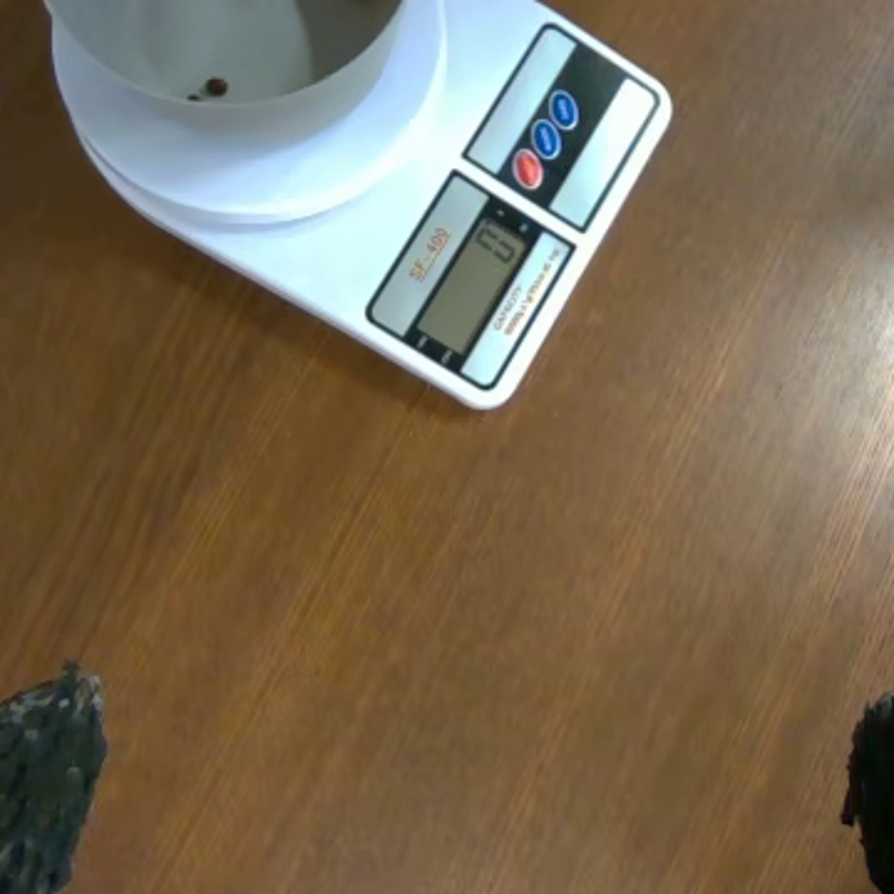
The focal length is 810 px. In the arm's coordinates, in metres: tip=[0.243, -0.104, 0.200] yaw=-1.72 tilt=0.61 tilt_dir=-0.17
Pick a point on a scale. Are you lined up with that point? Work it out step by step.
Scale: at (415, 214)
Where the gripper would land if lowered straight down: (478, 626)
Error right in the picture ≈ -0.025 m
Error up in the picture ≈ 0.153 m
Picture right, in the arm's axes = (cos(yaw), sin(yaw)) = (cos(-1.72), sin(-1.72)) = (-0.149, -0.989)
Picture up, in the arm's axes = (-sin(yaw), cos(yaw)) = (0.989, -0.149)
Move = error right * picture right + error up * picture up = -0.025 * (-0.149, -0.989) + 0.153 * (0.989, -0.149) = (0.155, 0.002) m
Goal = tip + move = (0.243, -0.104) + (0.155, 0.002) = (0.398, -0.102) m
Length of the move = sqrt(0.155^2 + 0.002^2) = 0.155 m
Lined up (within 0.02 m)? 0.155 >= 0.02, so no
